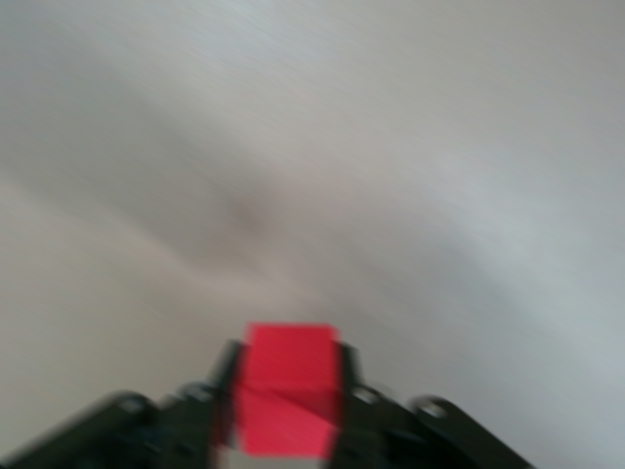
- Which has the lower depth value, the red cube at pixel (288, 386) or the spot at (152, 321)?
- It looks like the red cube at pixel (288, 386) is nearer.
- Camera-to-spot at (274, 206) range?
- Its depth is about 217 millimetres.
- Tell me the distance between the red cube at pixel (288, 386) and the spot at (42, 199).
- Straight line: 190 millimetres.
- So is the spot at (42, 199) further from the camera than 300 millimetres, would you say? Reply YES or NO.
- NO
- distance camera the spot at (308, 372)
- Close to 129 millimetres.
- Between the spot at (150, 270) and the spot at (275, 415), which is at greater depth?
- Probably the spot at (150, 270).
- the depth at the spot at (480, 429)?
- 100 millimetres, roughly.
